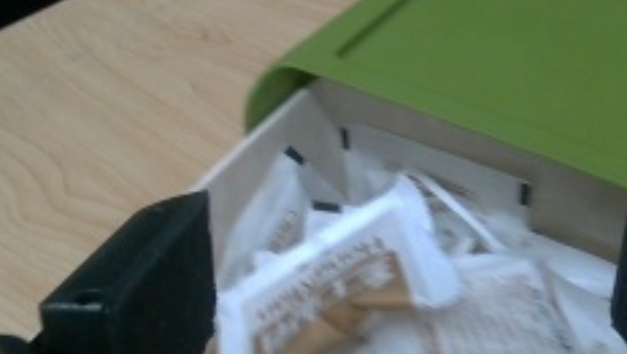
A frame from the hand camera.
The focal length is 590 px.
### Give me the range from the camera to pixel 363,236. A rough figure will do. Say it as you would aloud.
fifteen centimetres

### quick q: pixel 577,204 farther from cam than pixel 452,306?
yes

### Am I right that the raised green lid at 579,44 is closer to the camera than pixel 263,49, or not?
yes

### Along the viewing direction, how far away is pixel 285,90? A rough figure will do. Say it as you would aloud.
eighteen centimetres

